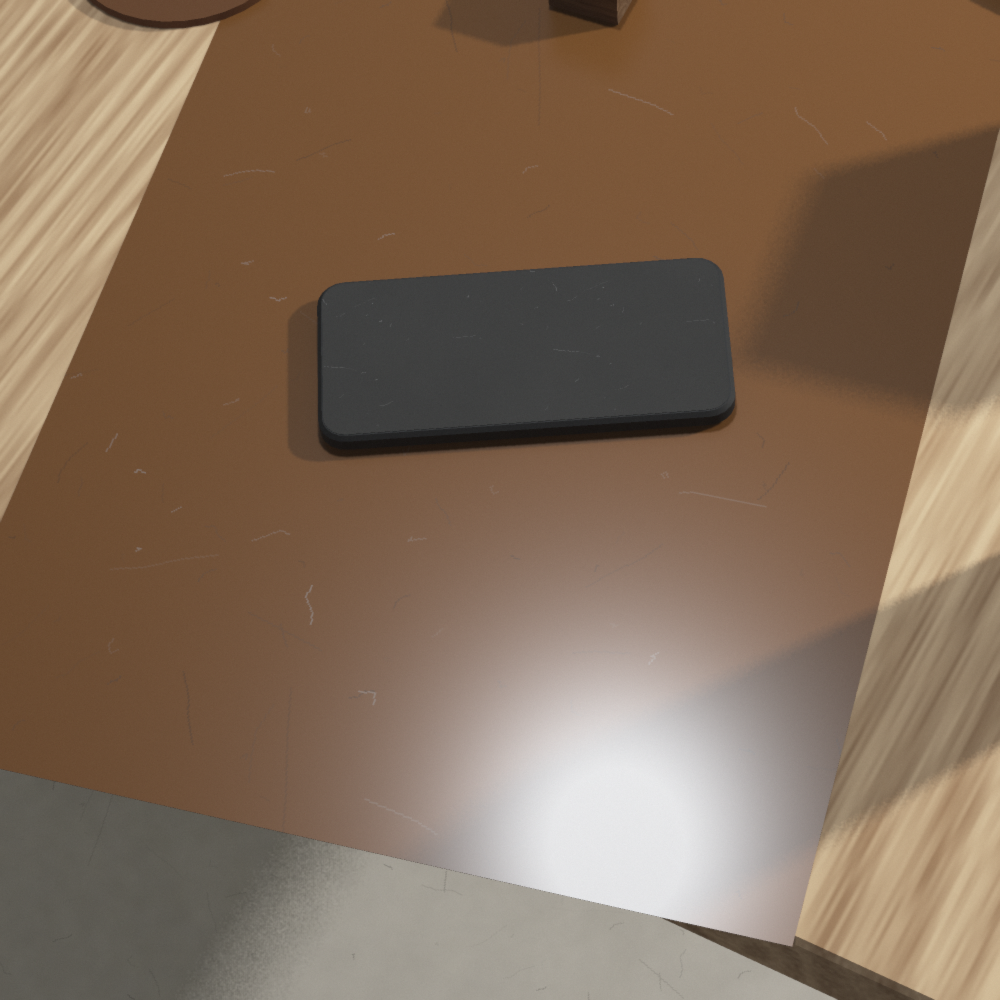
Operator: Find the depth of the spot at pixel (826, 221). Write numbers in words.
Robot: one hundred eighteen centimetres
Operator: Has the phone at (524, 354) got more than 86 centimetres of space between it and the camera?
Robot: yes
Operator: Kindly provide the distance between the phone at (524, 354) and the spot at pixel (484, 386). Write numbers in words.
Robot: two centimetres
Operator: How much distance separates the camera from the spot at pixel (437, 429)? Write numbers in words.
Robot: one hundred thirteen centimetres
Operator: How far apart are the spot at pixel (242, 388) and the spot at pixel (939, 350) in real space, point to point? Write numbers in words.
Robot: twenty-five centimetres
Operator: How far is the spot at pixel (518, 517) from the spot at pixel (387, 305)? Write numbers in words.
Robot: ten centimetres
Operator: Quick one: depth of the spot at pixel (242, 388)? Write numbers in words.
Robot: one hundred fifteen centimetres
